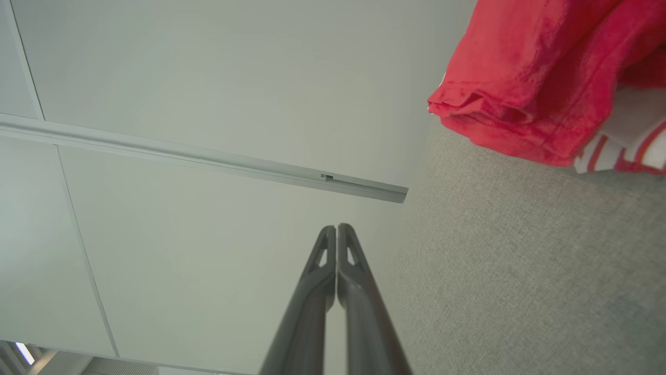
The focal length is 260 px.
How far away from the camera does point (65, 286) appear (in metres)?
0.884

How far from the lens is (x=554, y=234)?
157 mm

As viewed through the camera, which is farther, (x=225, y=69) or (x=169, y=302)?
(x=169, y=302)

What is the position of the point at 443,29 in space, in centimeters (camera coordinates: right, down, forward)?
(25.3, -40.5, 57.4)

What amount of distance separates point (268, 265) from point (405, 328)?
0.621 meters

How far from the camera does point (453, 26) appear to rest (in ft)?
1.874

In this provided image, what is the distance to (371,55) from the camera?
1.959ft

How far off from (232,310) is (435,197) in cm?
89.9

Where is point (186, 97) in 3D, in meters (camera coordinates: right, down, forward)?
(-0.362, -0.272, 0.631)

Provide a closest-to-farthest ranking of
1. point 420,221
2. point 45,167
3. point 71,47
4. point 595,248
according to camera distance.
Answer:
1. point 595,248
2. point 420,221
3. point 71,47
4. point 45,167

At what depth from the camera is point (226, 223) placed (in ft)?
2.608

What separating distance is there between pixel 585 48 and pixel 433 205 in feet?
0.749

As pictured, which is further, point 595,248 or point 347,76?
point 347,76

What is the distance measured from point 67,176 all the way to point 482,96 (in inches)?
39.83

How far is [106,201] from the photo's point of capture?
748 millimetres

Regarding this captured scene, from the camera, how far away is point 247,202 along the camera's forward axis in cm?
76.7

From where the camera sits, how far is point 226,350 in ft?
3.443

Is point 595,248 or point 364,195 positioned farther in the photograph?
point 364,195

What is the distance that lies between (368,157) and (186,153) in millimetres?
493

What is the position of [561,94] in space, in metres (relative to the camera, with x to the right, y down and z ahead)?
(0.103, -0.051, 0.111)

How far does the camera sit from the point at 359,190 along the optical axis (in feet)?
2.462

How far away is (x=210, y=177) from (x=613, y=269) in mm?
785

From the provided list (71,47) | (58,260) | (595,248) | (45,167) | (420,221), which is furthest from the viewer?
(58,260)
